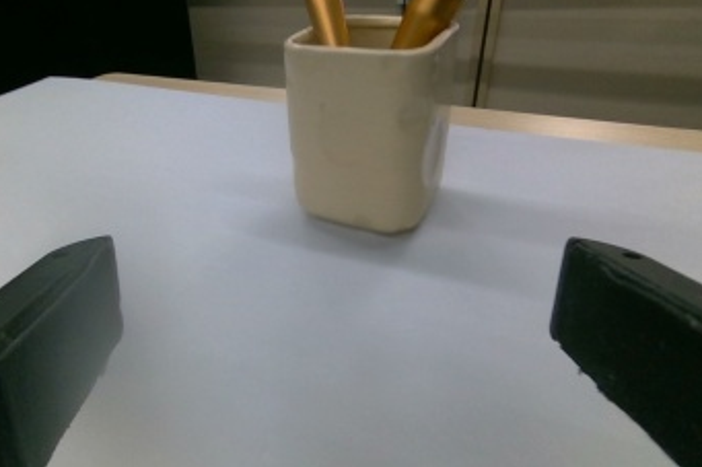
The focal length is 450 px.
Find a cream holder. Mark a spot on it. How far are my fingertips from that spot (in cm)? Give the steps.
Where the fingertips would meet: pixel (329, 247), depth: about 11.2 cm
Cream holder: pixel (369, 120), depth: about 22.6 cm
Forward = object depth - fingertip depth = 22.6 - 11.2 = 11.4 cm
Right of the fingertips: about 2.9 cm
Down from the fingertips: about -5.8 cm
Straight-line distance = sqrt(forward^2 + right^2 + down^2) = sqrt(11.4^2 + 2.9^2 + (-5.8)^2) = 13.1 cm
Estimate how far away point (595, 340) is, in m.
0.079
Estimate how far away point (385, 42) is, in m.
0.278
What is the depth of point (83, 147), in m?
0.417
